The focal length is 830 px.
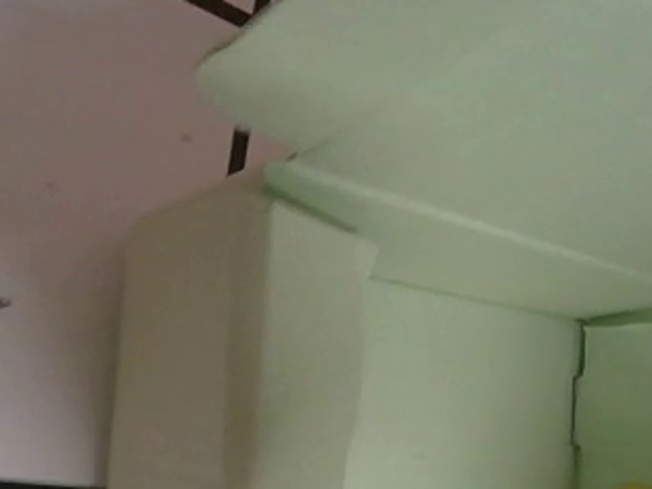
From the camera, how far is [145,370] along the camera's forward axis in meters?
0.138

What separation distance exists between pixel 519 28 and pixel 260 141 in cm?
9.3

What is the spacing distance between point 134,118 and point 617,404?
152 mm

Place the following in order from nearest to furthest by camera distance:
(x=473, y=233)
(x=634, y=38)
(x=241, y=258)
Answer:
(x=634, y=38)
(x=241, y=258)
(x=473, y=233)

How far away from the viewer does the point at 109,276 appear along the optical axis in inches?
6.05

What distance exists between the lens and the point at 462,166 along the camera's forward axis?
0.125m

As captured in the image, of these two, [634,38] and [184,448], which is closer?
[634,38]

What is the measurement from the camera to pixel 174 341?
0.432ft

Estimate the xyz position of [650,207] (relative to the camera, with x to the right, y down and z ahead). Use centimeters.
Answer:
(5.5, -0.6, 14.2)

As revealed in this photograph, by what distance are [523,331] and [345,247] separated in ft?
0.358

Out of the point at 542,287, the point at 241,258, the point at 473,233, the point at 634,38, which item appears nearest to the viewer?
the point at 634,38

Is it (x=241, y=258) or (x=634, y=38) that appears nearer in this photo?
(x=634, y=38)

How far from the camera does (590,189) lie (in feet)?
0.439

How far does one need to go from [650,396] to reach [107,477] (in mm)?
147

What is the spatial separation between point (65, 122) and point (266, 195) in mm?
50

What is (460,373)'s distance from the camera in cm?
20.9

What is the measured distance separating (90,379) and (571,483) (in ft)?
0.497

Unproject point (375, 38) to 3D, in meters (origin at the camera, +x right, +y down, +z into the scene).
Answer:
(0.005, -0.022, 0.094)

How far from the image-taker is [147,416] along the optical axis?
135mm

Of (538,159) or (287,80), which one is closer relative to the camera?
(287,80)

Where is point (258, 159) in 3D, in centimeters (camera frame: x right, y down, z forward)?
(-1.4, -1.7, 17.8)

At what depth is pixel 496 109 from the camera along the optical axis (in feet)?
0.358

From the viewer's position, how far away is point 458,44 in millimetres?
95
